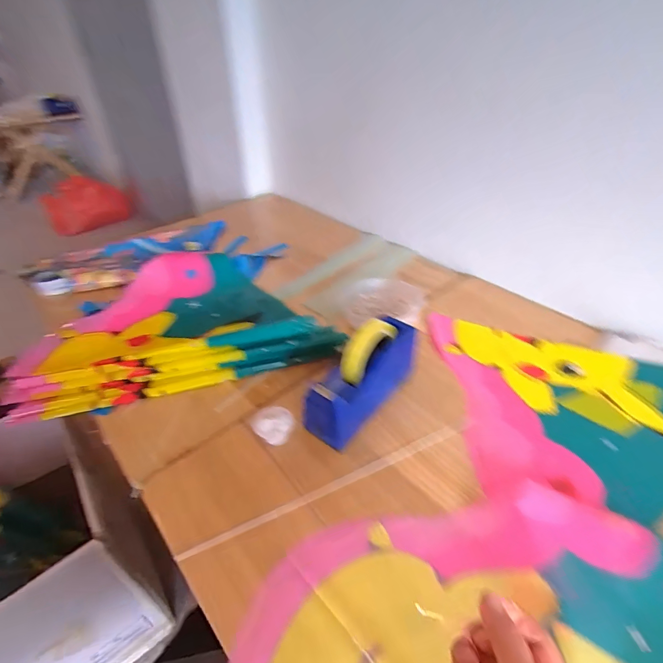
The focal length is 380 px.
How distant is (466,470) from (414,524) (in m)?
0.10

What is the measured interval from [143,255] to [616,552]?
1.08 metres

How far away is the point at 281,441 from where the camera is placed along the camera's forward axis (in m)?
0.53

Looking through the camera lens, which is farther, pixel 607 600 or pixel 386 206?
pixel 386 206

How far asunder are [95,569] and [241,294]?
0.54 meters

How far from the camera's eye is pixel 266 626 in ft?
1.23

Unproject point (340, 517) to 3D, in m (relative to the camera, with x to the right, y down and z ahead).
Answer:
(0.011, 0.226, 0.459)

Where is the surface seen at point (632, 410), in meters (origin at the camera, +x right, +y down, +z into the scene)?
(0.457, 0.120, 0.575)

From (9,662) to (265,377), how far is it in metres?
0.54

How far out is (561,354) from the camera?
666mm

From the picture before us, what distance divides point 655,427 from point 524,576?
1.108ft

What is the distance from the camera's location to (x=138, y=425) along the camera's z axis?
593 millimetres

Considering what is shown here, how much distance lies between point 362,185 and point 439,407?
1.30 metres

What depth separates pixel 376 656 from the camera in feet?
1.15

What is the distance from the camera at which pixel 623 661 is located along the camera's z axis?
34.8cm

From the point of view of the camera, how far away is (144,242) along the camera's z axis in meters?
1.03

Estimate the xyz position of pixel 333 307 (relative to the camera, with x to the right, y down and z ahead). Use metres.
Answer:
(0.005, -0.051, 0.806)

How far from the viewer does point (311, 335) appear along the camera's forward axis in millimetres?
639

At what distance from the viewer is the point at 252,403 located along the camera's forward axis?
59.1 centimetres

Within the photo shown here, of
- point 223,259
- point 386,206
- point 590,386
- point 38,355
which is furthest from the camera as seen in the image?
point 386,206

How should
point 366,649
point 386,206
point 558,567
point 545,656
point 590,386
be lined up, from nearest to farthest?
point 545,656 → point 366,649 → point 558,567 → point 590,386 → point 386,206

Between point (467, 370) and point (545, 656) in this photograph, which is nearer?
point (545, 656)
